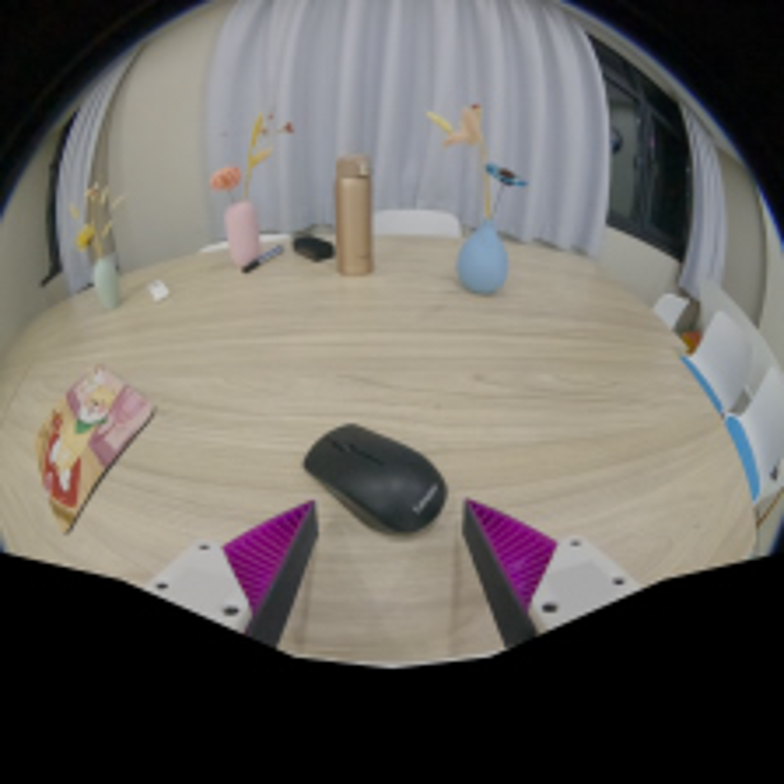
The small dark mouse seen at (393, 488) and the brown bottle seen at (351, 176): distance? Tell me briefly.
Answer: Just about 45.5 cm.
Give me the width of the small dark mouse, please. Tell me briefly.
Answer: Best guess: 5.8 cm.
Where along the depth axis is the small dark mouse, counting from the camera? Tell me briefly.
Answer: Its depth is about 18.9 cm.
